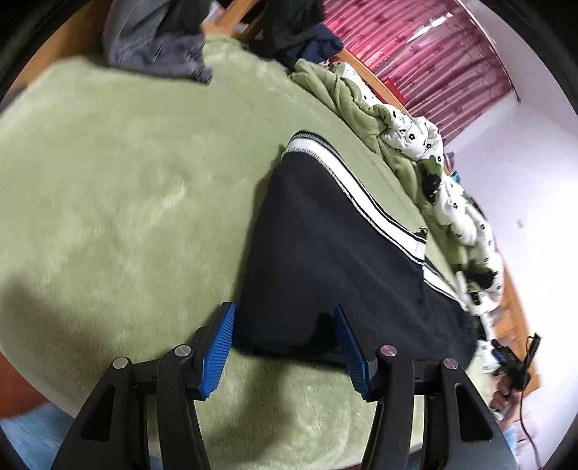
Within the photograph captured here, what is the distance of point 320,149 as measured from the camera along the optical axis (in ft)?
0.748

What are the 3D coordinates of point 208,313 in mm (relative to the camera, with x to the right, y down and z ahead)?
(-38, 31, 104)

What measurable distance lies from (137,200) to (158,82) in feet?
0.574

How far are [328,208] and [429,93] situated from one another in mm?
2635

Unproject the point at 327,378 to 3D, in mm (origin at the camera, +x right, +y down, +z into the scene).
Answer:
(29, 86, 131)

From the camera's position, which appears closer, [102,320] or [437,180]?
[102,320]

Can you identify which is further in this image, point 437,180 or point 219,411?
point 437,180

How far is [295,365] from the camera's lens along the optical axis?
122mm

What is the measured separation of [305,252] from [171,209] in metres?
0.089

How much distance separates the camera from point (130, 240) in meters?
0.090

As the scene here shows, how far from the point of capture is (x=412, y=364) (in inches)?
2.51

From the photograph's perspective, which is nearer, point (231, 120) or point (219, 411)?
point (219, 411)

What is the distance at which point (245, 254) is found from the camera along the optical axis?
0.455 feet

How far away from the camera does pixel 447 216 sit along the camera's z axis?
2.390ft

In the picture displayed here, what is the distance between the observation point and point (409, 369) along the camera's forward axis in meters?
0.062

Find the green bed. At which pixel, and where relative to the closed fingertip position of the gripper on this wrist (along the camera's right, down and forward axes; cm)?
[119,203], offset (-8.7, -6.0, -3.9)

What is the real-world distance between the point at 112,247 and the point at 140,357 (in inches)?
2.02

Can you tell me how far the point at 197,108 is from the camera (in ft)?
0.610
